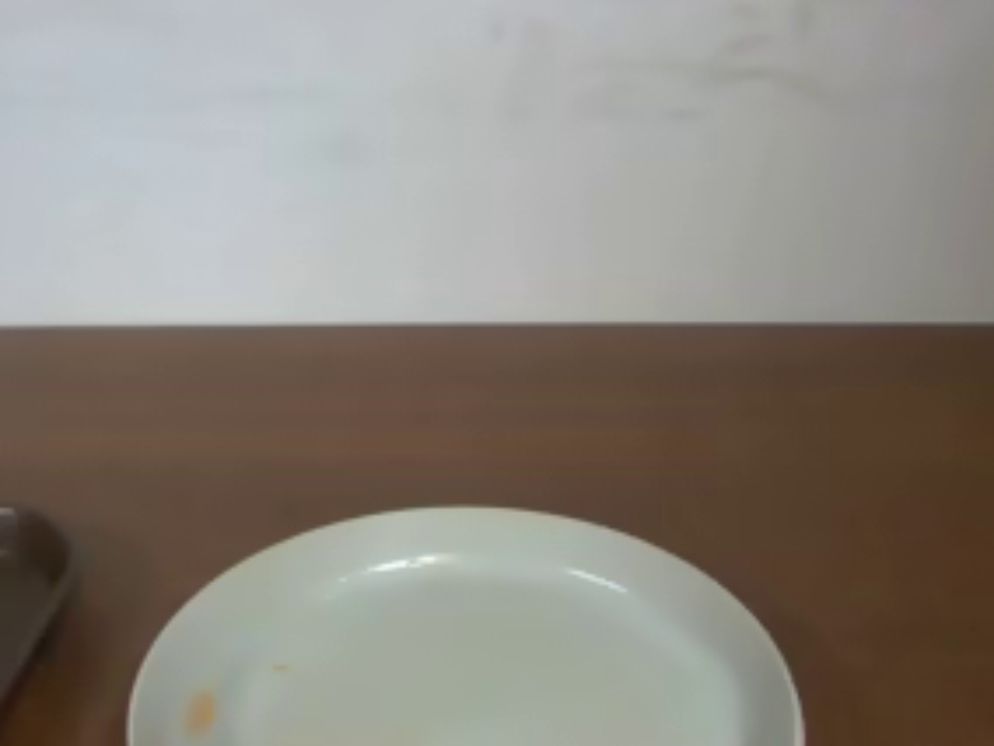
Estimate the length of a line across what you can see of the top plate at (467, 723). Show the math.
Physical size ≈ 18.6 cm
Edge pixels: (131, 735), (799, 735)
Size in pixels = 799 - 131 = 668 px
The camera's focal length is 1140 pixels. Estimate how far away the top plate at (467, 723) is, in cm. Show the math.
Depth = focal length × physical size / size in pixels = 1140 × 18.6 / 668 = 31.7 cm
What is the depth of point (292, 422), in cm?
53.0
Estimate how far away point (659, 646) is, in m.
0.37
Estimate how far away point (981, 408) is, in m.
0.53
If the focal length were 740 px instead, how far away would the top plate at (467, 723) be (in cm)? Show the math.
Depth = focal length × physical size / size in pixels = 740 × 18.6 / 668 = 20.6 cm
